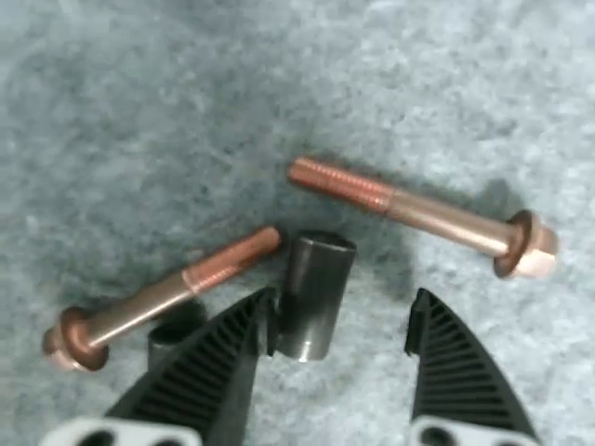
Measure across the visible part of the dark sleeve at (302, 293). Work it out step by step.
Actual size ≈ 1.6 cm
Endpoints: (281, 287), (340, 304)
Size in the image = sqrt((340 - 281)^2 + (304 - 287)^2) = 61 px
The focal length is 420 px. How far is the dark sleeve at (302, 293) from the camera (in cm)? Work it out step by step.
Distance = focal length * actual size / size in the image = 420 * 1.6 / 61 = 11.0 cm
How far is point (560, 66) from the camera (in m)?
0.117
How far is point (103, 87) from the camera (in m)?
0.121
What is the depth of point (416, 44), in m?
0.117
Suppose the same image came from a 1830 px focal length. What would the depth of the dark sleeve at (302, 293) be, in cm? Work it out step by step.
Distance = focal length * actual size / size in the image = 1830 * 1.6 / 61 = 48.0 cm
